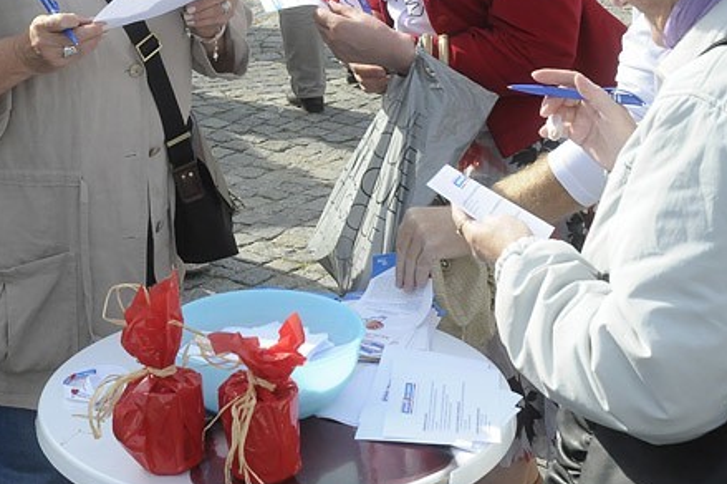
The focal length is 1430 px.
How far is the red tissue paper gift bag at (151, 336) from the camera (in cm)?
211.1
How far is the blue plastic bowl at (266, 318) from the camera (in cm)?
244.5
